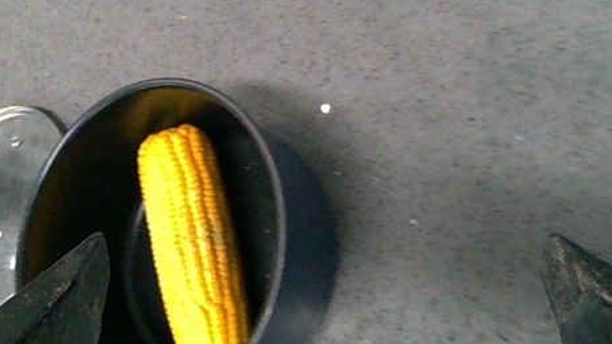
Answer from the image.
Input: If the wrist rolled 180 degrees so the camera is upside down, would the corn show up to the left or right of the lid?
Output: left
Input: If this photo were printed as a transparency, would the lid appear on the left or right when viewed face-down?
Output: right
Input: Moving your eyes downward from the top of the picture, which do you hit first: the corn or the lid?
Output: the lid
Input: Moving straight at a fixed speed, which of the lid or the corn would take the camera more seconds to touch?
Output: the lid
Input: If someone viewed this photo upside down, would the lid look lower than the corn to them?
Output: yes
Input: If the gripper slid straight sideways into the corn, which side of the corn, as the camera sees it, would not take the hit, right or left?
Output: left
